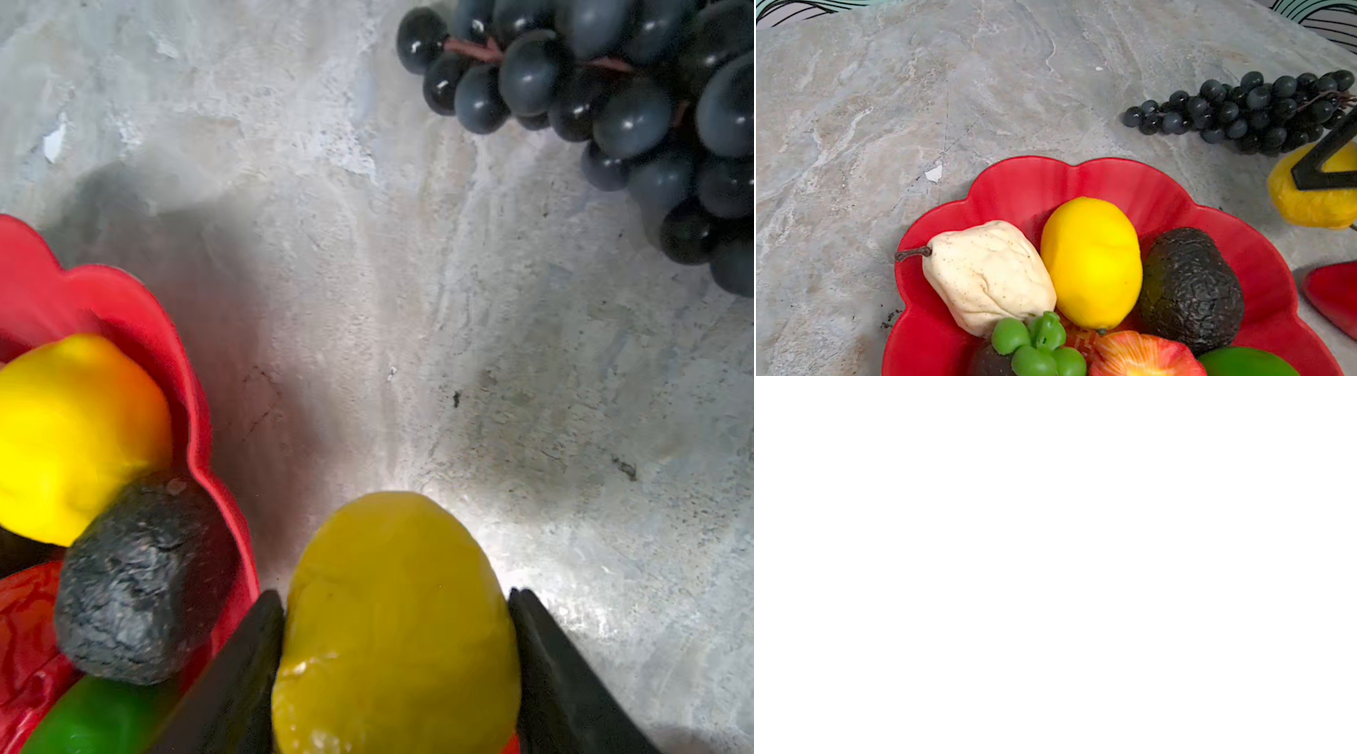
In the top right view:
1. Of the spot at pixel (1082, 303) and the spot at pixel (1010, 65), which sits deeper in the scene?
the spot at pixel (1010, 65)
2. Depth to the spot at pixel (1072, 196), please. Report lengths in millimeters.
322 mm
3. Tell me how far it is between the spot at pixel (844, 120) and the spot at pixel (1072, 196). Report lengths in millimeters.
240 mm
4. Give me the range from the camera to the spot at pixel (952, 98). Report lengths in millimeters.
435 mm
5. How far back from the lens is the spot at pixel (1081, 131)? Report lengths in millimeters.
433 mm
6. Say the depth of the spot at pixel (844, 120). Report lengths in millimeters.
383 mm
7. How far does the spot at pixel (1224, 48) lie from the point of view of this shot? Report lengths in millimeters.
590 mm
